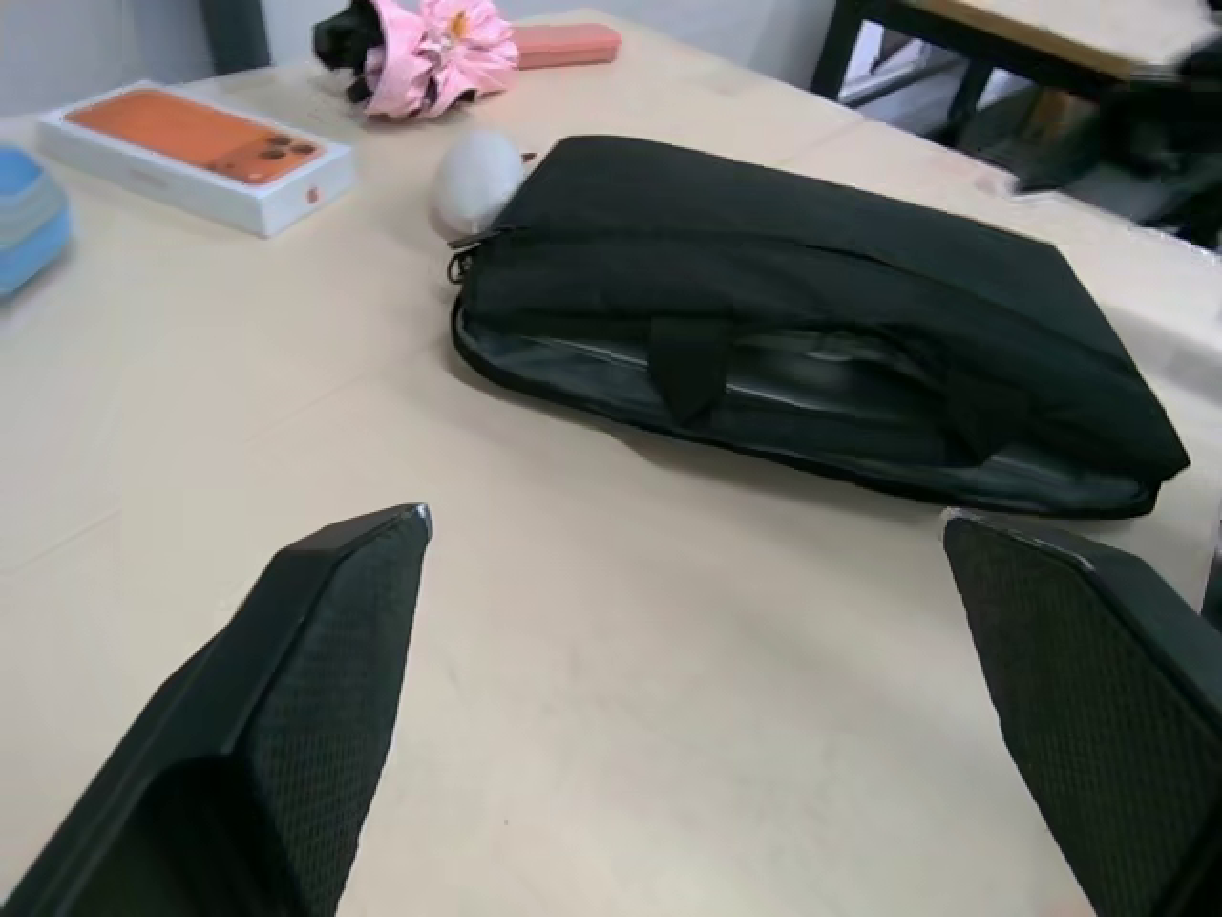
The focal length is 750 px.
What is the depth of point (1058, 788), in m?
0.075
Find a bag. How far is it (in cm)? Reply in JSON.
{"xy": [888, 344], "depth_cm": 34.9}
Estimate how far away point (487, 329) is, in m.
0.381
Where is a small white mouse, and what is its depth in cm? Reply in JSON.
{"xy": [482, 172], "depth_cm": 47.3}
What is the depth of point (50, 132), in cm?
48.7
